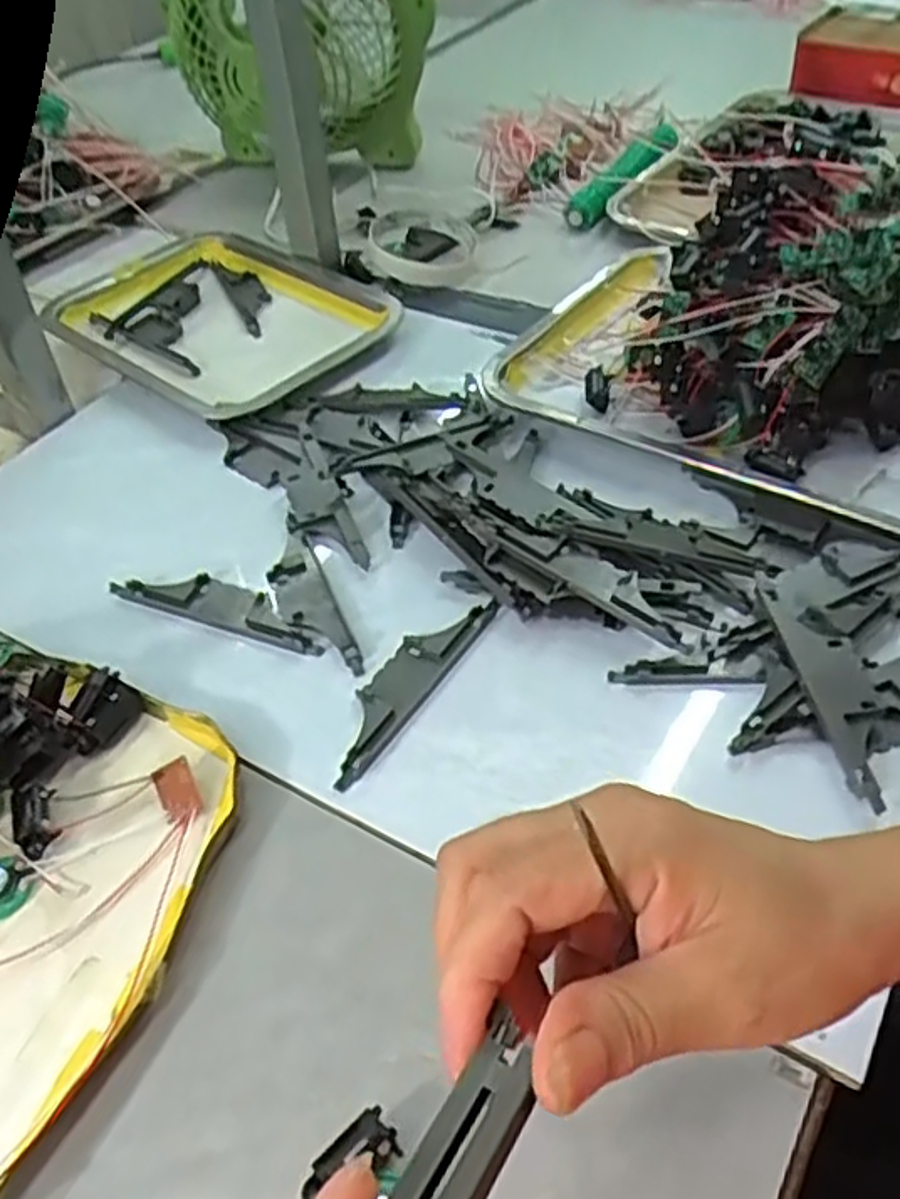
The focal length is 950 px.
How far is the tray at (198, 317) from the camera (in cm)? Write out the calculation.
Edges: (41, 321), (400, 308)
Physical size ≈ 28.3 cm
Size in pixels = √((400 - 41)² + (321 - 308)²) = 359 px
Depth = focal length · physical size / size in pixels = 950 · 28.3 / 359 = 74.9 cm
